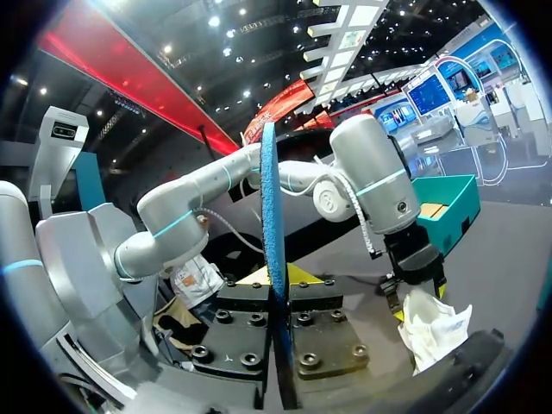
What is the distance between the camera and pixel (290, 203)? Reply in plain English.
From the lens, pixel (290, 203) is about 267.7 centimeters away.
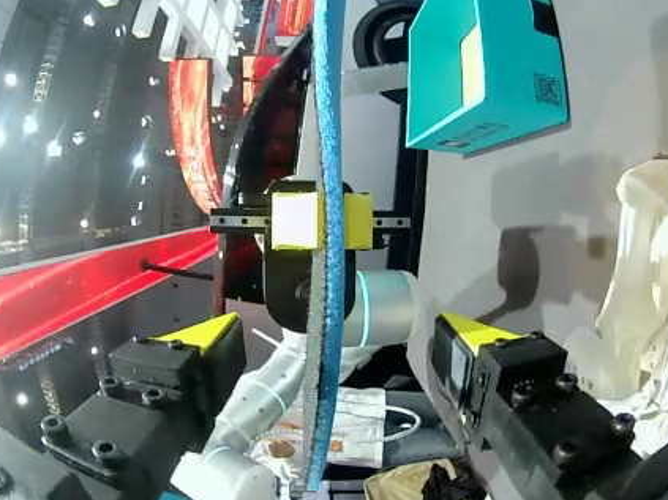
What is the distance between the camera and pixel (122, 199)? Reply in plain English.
From the lens, pixel (122, 199) is about 571.1 centimeters away.
